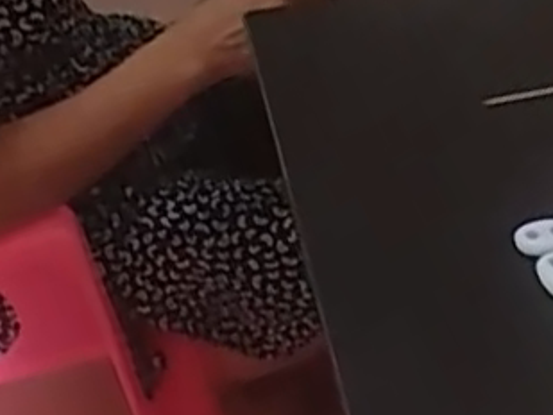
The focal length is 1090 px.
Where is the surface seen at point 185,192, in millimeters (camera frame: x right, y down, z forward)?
(-82, -14, 979)

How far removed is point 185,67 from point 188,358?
30.7cm

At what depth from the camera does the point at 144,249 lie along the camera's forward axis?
3.119 ft

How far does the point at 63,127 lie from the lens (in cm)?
81.2

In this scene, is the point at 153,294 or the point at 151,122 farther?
the point at 153,294

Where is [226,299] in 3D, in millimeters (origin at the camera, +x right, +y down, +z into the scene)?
(-45, 82, 982)

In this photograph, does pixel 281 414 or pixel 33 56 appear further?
pixel 281 414

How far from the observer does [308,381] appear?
118.2 centimetres

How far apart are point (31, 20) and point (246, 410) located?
20.00 inches

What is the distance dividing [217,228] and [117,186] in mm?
99

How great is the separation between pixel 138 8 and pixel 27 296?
409mm

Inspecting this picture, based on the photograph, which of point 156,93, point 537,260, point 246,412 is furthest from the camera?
point 246,412

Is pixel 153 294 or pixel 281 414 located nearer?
pixel 153 294

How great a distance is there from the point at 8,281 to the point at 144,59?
0.224m

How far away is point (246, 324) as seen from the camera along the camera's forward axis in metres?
1.011

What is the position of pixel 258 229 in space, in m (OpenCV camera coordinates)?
(-0.016, 0.019, 0.959)

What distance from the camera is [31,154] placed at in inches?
31.71

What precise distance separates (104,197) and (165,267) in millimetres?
84

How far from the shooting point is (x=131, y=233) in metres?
0.949

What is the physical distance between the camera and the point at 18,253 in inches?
33.13

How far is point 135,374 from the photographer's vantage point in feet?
3.345

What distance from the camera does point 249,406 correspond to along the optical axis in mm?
1176

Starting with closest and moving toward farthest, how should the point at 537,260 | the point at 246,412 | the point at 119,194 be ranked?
the point at 537,260
the point at 119,194
the point at 246,412
